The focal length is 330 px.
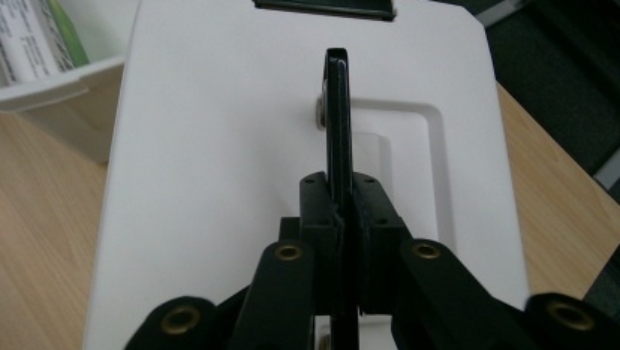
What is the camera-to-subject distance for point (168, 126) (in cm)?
15.8

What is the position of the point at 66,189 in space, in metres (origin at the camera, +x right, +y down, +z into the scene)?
(-0.208, 0.012, 0.276)

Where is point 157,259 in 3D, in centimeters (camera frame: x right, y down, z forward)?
(-6.3, 3.5, 13.3)

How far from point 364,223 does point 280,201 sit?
8.8 cm

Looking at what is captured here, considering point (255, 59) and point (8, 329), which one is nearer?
point (255, 59)

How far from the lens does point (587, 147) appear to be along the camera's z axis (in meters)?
1.252

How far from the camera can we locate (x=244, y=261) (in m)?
0.146

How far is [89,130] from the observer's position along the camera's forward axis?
0.230 metres

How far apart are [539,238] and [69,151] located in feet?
1.548

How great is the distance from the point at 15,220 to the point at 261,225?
0.241m

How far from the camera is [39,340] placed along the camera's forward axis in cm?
24.0

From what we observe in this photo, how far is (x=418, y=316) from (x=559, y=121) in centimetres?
155.5

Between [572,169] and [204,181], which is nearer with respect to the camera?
[204,181]

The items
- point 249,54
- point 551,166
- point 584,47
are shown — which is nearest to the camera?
point 249,54

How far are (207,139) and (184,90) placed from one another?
2.9 centimetres

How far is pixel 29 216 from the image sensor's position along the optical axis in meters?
0.264

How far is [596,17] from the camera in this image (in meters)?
1.499

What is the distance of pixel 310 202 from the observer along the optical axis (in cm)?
8.9

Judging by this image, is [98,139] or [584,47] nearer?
[98,139]

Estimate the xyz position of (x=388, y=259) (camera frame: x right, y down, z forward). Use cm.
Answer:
(1.8, 2.0, 7.6)

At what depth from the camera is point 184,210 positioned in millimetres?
145

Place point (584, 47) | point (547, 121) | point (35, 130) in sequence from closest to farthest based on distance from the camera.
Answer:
point (35, 130), point (547, 121), point (584, 47)

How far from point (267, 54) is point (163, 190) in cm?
9.0
